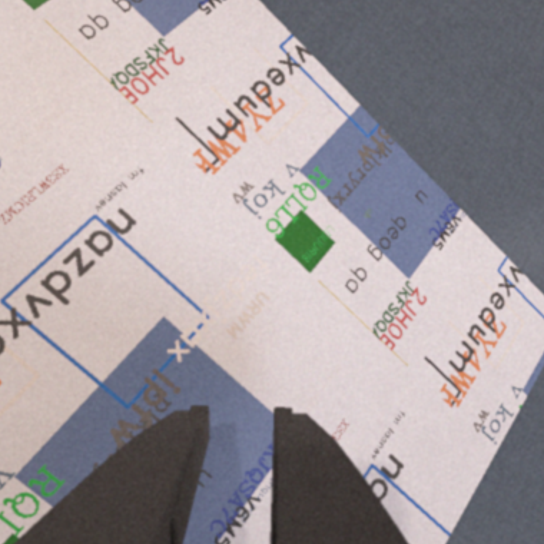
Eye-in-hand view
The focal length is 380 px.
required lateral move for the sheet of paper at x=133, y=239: Left.
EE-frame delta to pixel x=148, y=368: 4 centimeters to the left, 0 centimeters up, 3 centimeters forward.
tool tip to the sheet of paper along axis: 4 centimeters.
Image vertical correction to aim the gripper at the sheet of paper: Up.
